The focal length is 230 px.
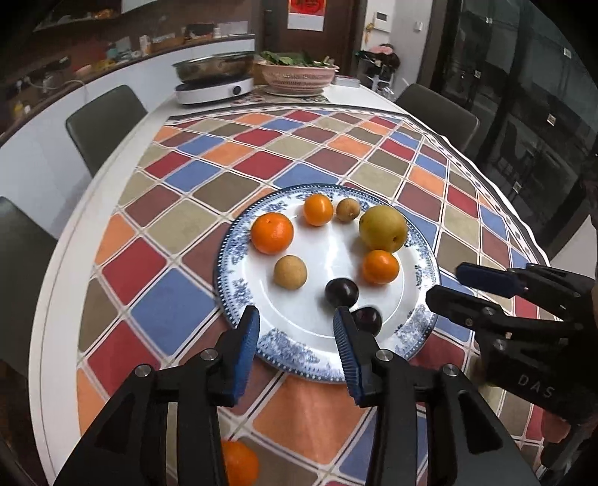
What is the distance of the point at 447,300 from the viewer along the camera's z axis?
0.11 meters

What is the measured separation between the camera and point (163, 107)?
55.4 centimetres

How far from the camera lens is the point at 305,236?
23.4 centimetres

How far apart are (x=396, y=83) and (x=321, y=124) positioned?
5.994 ft

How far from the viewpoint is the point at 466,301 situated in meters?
0.10

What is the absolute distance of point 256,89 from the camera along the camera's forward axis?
63.1 cm

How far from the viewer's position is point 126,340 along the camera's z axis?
15.6 centimetres

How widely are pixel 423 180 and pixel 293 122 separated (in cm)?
28.6

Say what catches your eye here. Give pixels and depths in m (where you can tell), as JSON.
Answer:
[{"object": "cluttered counter", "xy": [111, 56]}, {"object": "red-and-white calendar", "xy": [305, 14]}, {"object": "bigger tangerine", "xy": [271, 233], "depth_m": 0.198}, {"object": "small tan fruit", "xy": [348, 209], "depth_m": 0.237}, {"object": "large yellow-green pear", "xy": [382, 229], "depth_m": 0.200}, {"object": "white induction cooker", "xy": [215, 89], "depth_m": 0.471}]

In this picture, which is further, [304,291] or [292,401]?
[304,291]

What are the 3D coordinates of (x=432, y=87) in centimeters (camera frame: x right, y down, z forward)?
(107.5, -131.6, 120.6)

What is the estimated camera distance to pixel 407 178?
32.8 cm

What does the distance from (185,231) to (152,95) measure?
1579 mm

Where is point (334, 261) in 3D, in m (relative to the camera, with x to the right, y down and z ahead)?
(0.037, 0.007, 0.218)

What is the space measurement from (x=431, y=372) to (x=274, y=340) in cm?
11.7

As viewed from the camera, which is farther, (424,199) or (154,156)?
(154,156)

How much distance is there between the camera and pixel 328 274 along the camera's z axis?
20.9 centimetres

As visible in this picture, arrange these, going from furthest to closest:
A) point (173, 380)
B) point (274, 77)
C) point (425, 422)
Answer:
point (274, 77) > point (425, 422) > point (173, 380)
